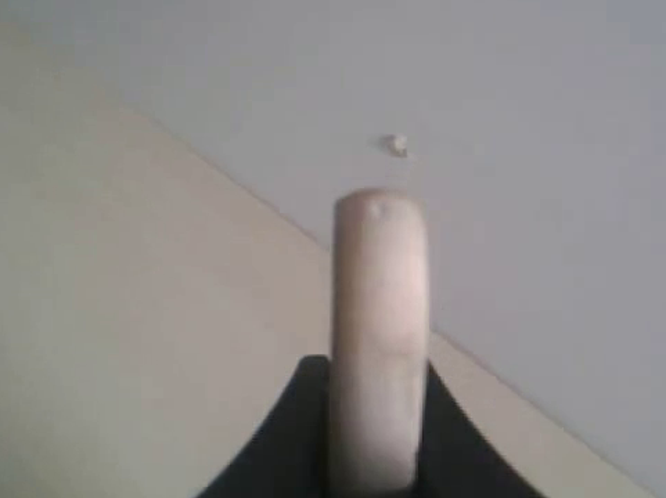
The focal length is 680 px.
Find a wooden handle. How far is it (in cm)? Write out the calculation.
Position in the image: (380, 253)
Edges: (331, 381), (424, 384)
Size in the image = sqrt((424 - 331)**2 + (384 - 381)**2) = 93 px
Real size ~ 1.2 cm
Distance = focal length * real size / size in the image = 680 * 1.2 / 93 = 8.8 cm
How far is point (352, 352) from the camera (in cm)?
8.3
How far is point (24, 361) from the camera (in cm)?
40.8
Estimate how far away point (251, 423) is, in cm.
42.4
